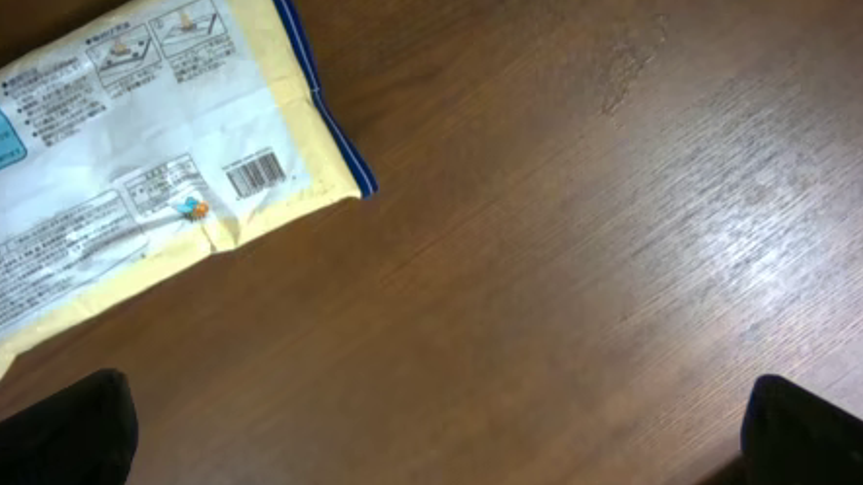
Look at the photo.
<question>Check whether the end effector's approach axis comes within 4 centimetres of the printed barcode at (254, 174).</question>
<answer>no</answer>
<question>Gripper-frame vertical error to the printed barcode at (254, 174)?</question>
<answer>The gripper should go 55 millimetres down.</answer>
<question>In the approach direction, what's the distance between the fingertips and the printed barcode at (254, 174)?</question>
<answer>205 millimetres ahead.</answer>
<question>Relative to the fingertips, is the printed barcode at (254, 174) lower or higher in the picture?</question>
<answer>In the picture, the printed barcode at (254, 174) appears higher than the fingertips.</answer>
